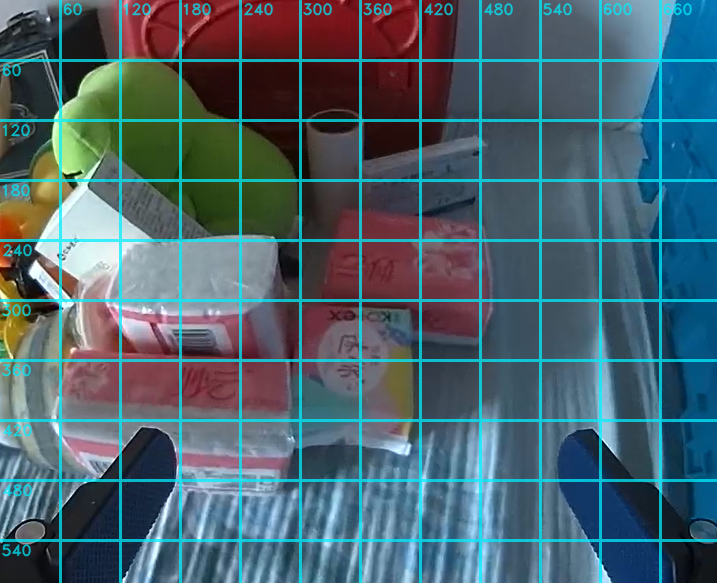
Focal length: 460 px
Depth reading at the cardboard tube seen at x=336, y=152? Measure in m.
Roughly 0.350 m.
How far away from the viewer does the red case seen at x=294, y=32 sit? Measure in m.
Roughly 0.321 m.
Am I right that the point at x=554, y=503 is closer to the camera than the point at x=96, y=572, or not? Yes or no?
No.
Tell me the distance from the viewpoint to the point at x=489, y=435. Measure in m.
Roughly 0.287 m.
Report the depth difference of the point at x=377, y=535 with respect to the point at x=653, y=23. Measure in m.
Roughly -0.187 m.
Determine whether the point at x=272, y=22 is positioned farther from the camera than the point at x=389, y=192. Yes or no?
No.
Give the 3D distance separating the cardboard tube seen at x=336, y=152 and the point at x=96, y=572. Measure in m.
Roughly 0.329 m.
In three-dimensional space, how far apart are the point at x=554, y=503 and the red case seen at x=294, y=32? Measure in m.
Roughly 0.386 m.
